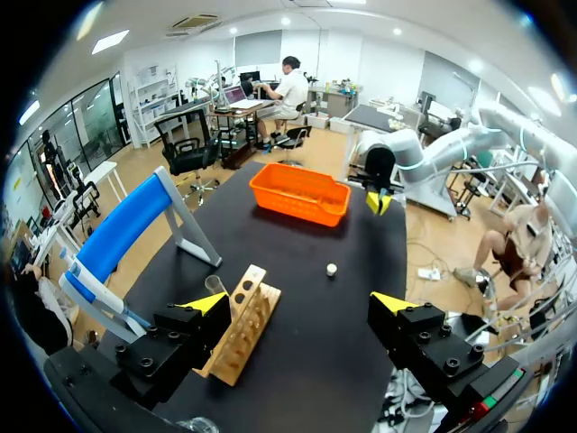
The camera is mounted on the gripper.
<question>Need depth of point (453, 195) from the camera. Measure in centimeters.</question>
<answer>I'd estimate 215.7 cm.</answer>
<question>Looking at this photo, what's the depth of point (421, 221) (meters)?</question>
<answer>Maybe 1.739 m.</answer>
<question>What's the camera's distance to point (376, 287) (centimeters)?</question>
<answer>It's roughly 44.0 cm from the lens.</answer>
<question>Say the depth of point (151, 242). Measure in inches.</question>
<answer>It's 54.8 in away.</answer>
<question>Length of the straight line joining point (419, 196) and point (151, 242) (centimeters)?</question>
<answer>Roughly 285.4 cm in a straight line.</answer>
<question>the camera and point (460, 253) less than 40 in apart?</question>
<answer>No</answer>
